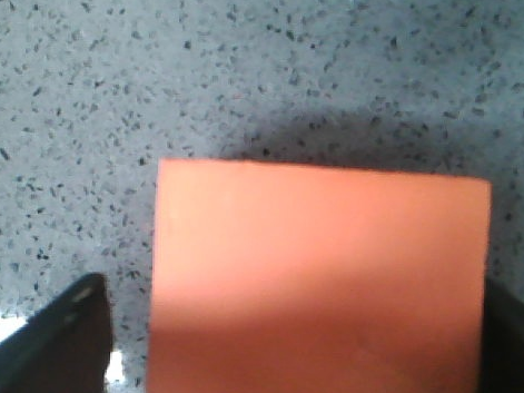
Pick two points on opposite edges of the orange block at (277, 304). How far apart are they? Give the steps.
Real size ≈ 5.7 cm
Edge pixels: (153, 298), (481, 316)
Apparent size = sqrt((481 - 153)^2 + (316 - 298)^2) = 328 px
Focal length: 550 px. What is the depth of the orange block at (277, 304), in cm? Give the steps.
Distance from the camera = focal length * real size / apparent size = 550 * 5.7 / 328 = 9.6 cm
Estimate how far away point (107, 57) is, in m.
0.158
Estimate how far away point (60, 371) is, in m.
0.088
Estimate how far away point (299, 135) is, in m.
0.158
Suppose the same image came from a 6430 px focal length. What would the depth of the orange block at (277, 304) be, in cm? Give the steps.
Distance from the camera = focal length * real size / apparent size = 6430 * 5.7 / 328 = 111.7 cm
